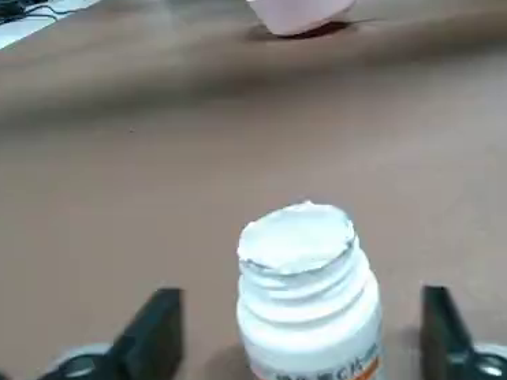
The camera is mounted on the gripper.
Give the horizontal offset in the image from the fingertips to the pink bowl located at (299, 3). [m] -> For the pink bowl: 0.032 metres to the left.
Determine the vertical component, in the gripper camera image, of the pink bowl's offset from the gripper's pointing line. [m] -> Just 0.131 metres up.
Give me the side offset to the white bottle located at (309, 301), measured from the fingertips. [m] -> 0.003 metres to the right.
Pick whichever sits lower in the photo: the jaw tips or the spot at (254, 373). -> In the photo, the spot at (254, 373) appears lower than the jaw tips.
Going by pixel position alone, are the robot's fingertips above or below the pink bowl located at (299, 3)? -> The robot's fingertips appear below the pink bowl located at (299, 3) in the image.
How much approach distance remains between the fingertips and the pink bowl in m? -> Looks like 0.378 metres.
